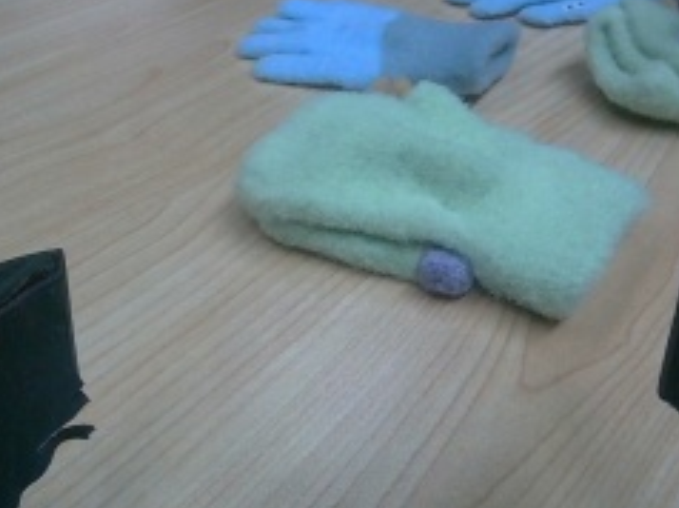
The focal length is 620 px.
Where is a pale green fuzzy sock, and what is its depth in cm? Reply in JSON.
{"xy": [383, 178], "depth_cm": 18.6}
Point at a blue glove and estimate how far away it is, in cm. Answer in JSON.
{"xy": [335, 44], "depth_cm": 28.8}
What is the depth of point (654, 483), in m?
0.131
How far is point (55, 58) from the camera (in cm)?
31.8
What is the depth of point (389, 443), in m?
0.141
